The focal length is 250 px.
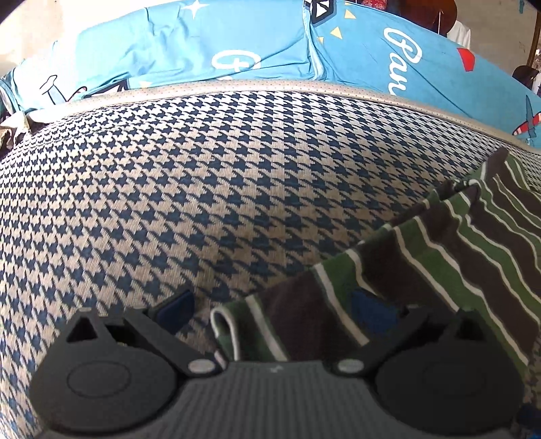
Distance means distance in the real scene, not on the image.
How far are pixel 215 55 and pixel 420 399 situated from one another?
23.25 inches

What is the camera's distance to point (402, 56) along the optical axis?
415 millimetres

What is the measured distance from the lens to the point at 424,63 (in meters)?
0.41

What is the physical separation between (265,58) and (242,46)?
5.8 cm

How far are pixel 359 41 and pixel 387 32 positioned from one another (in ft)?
0.24

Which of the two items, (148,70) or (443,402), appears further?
(148,70)

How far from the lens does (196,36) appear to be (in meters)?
0.39

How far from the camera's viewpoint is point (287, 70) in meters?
0.46

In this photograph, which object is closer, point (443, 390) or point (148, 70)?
point (443, 390)

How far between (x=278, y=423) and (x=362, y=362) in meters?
0.03

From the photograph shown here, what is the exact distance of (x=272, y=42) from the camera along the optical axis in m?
0.42

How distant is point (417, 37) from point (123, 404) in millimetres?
688

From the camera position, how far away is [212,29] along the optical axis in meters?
0.39

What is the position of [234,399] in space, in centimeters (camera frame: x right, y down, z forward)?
(-0.9, 3.8, 4.7)

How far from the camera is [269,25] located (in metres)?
0.39

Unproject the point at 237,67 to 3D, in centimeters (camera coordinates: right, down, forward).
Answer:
(-8.2, -35.4, 45.3)

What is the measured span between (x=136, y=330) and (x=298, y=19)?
575 millimetres

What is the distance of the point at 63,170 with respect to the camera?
23.9 centimetres

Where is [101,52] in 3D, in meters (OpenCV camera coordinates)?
(-0.389, -0.404, 0.347)

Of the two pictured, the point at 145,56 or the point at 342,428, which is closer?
the point at 342,428

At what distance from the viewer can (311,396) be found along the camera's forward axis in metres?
0.05
